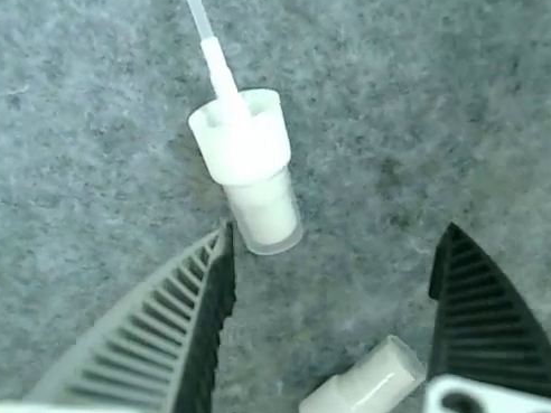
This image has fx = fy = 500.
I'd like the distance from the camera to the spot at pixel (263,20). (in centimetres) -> 14.2 cm
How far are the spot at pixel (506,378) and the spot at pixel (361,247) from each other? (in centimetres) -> 9.1 cm
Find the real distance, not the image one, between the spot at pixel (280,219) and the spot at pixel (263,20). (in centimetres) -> 5.8 cm
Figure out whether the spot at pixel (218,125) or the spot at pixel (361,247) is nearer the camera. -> The spot at pixel (218,125)
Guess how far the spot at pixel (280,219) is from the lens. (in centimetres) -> 15.3 cm
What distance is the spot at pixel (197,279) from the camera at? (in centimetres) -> 11.5 cm
